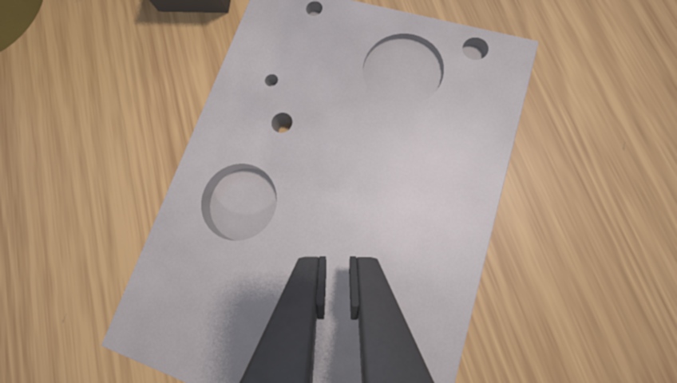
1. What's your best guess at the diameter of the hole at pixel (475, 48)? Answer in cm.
1 cm
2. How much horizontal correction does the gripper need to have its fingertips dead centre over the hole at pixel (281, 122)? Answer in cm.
7 cm
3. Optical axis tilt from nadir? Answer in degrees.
12°
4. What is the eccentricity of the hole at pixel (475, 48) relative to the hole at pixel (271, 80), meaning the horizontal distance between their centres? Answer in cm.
9 cm
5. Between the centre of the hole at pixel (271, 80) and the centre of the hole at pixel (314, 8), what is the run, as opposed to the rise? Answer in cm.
4 cm
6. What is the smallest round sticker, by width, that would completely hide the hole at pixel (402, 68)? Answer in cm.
4 cm
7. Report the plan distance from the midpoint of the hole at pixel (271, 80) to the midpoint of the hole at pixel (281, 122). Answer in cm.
2 cm
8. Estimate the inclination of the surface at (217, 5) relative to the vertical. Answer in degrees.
0°
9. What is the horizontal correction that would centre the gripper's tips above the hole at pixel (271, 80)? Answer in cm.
9 cm
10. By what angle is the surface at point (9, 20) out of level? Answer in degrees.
89°
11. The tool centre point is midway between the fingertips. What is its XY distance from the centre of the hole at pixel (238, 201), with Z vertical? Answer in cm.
5 cm
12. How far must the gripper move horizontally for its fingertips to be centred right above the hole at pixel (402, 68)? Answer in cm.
9 cm
